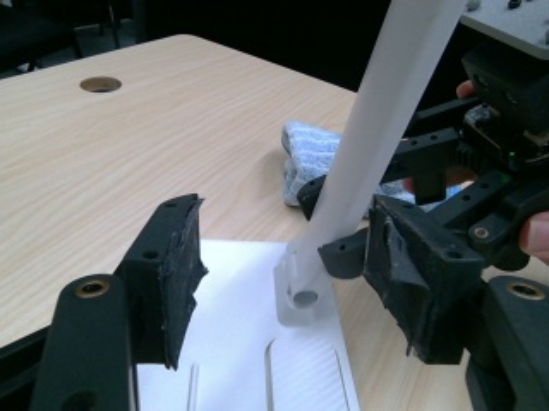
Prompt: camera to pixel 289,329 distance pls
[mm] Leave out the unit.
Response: 221

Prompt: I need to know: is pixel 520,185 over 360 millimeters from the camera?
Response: no

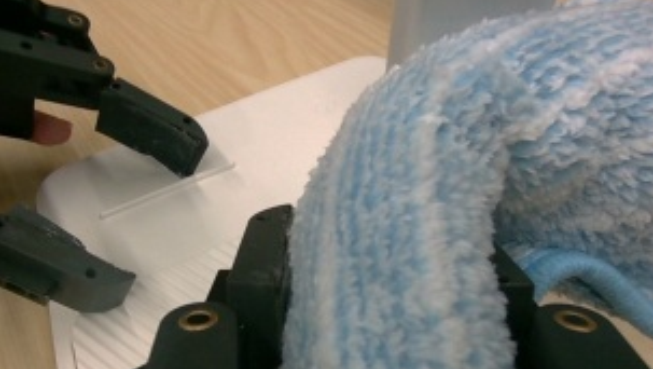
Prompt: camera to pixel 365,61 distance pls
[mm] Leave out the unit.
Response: 230

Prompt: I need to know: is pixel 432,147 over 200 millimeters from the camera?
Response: no

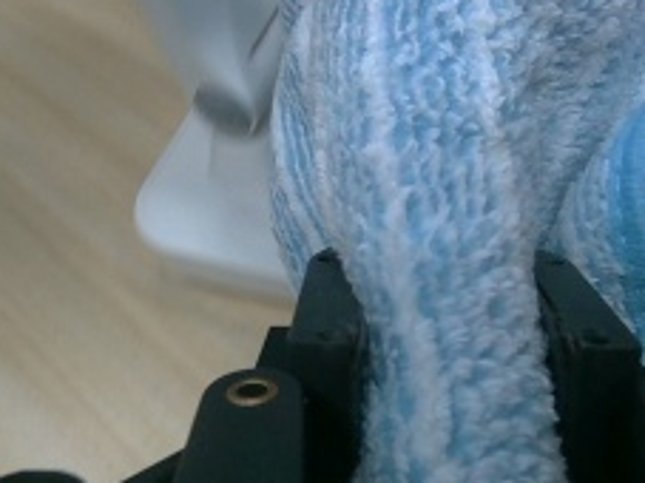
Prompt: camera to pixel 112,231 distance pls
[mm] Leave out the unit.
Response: 172

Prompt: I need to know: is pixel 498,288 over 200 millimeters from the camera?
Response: no

